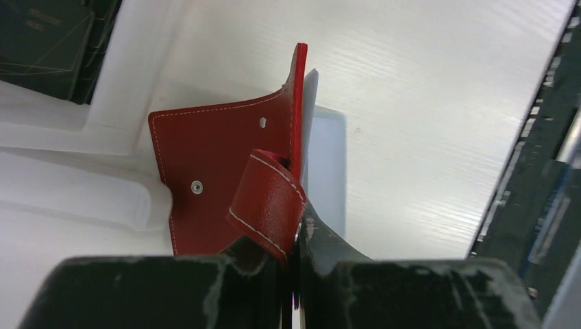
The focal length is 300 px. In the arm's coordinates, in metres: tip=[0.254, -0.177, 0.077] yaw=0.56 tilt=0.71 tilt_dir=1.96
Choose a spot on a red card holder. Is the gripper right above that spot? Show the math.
Red card holder: pixel (206, 137)
Spot straight below the gripper: (278, 173)
Gap right in the picture ≈ -0.047 m
Gap up in the picture ≈ 0.028 m
Picture right, in the arm's axes = (cos(yaw), sin(yaw)) = (cos(0.56), sin(0.56)) = (0.847, 0.531)
Picture up, in the arm's axes = (-sin(yaw), cos(yaw)) = (-0.531, 0.847)
Move = gap right * picture right + gap up * picture up = -0.047 * (0.847, 0.531) + 0.028 * (-0.531, 0.847) = (-0.055, -0.001) m
Goal = tip + move = (0.254, -0.177) + (-0.055, -0.001) = (0.199, -0.178) m
Length of the move = sqrt((-0.055)^2 + (-0.001)^2) = 0.055 m
Lined up (within 0.02 m)? 0.055 >= 0.02, so no
